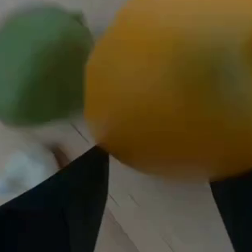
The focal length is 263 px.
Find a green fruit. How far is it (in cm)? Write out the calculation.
Location: (35, 65)
Edges: (26, 126), (44, 5)
Span in the image = √((44 − 26)² + (126 − 5)²) = 122 px
Real span ≈ 5.4 cm
Depth = focal length × real span / span in the image = 263 × 5.4 / 122 = 11.6 cm
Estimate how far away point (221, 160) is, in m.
0.072
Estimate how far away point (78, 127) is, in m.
0.142
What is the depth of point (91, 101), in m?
0.088
